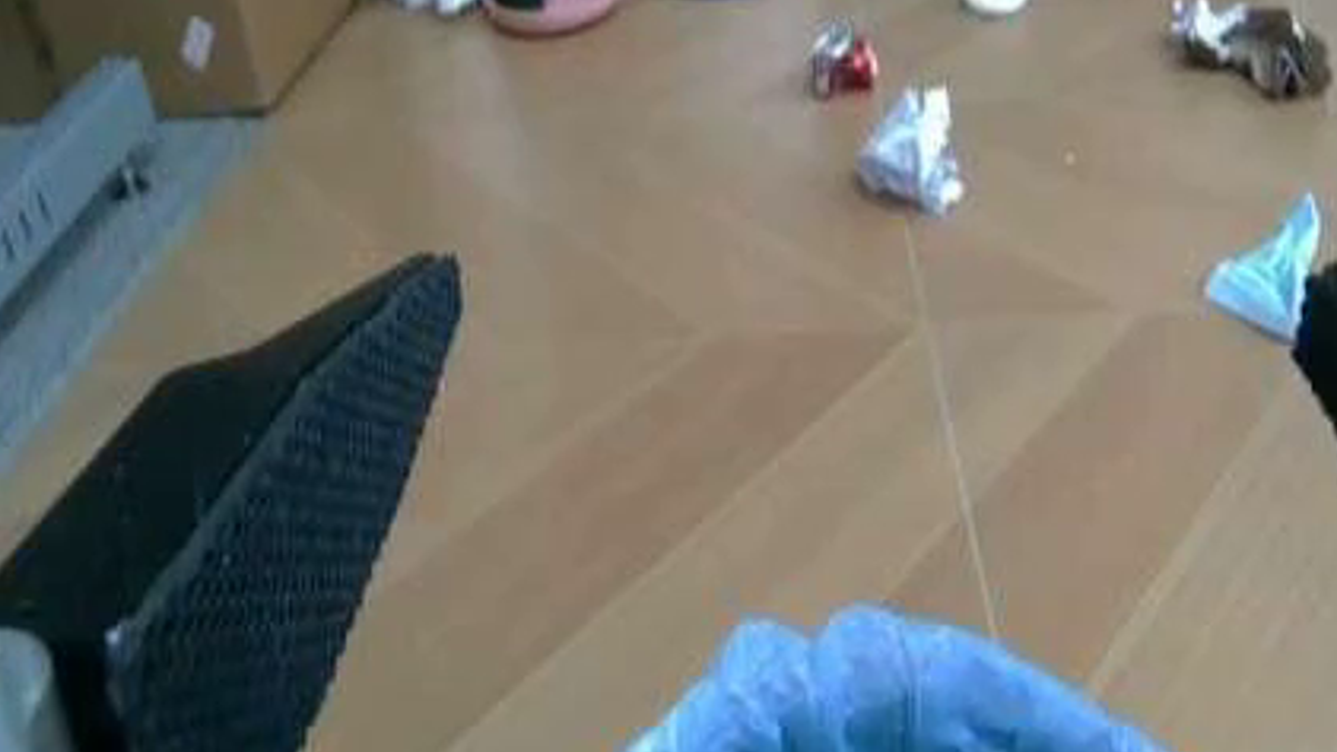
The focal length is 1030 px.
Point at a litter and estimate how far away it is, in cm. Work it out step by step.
Position in the image: (906, 160)
Edges: (860, 164), (950, 147)
Size in pixels = √((950 - 860)² + (164 - 147)²) = 92 px
Actual size ≈ 9.9 cm
Depth = focal length · actual size / size in pixels = 1030 · 9.9 / 92 = 110.8 cm
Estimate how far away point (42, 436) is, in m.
0.90
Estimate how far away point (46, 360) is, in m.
0.98
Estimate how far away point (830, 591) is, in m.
0.76
